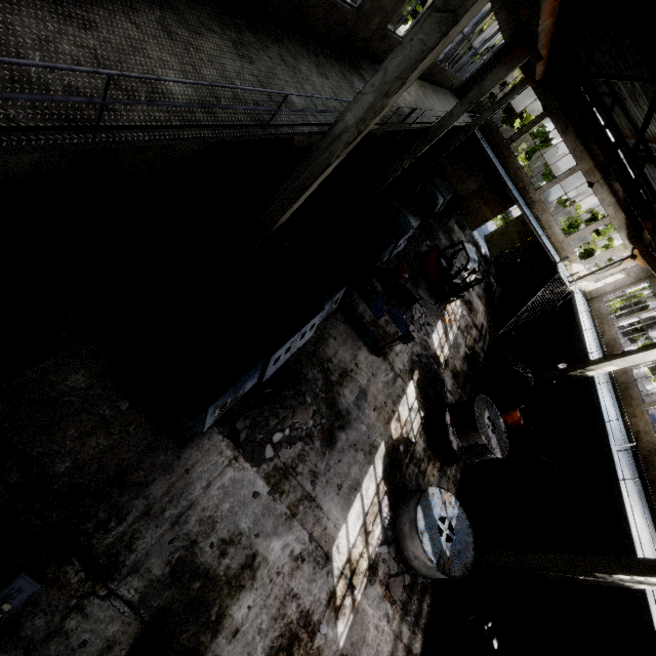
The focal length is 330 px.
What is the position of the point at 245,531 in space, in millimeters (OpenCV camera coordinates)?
(-1607, 3962, 6387)

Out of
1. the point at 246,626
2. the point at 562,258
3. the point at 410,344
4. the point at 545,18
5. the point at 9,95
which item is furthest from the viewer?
the point at 562,258

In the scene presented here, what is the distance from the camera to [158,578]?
5.25 m

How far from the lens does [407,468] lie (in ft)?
33.4

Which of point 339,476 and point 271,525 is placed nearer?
point 271,525

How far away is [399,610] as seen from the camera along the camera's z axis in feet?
26.1

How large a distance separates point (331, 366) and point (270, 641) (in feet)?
19.8

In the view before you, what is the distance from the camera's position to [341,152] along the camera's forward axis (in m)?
6.55

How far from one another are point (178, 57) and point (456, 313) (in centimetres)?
1642

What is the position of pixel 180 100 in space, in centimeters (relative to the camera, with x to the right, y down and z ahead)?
(-181, -279, 403)

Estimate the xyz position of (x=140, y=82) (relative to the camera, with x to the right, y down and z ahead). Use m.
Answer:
(-2.12, -2.78, 3.71)

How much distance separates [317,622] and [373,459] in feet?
12.6

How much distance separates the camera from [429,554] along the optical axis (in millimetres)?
8000

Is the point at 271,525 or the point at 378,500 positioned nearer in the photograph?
the point at 271,525

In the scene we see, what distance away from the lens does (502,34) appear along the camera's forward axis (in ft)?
60.3

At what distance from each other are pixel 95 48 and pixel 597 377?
19.6m

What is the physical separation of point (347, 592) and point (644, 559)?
738 cm

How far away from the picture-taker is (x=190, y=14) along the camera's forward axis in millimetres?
4918

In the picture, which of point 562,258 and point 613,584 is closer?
point 613,584

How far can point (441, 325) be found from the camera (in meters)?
15.9

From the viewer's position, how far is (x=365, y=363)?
1091cm

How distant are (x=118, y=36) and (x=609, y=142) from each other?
2681 cm

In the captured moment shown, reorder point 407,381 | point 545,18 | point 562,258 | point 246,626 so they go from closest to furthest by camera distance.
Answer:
point 246,626, point 545,18, point 407,381, point 562,258
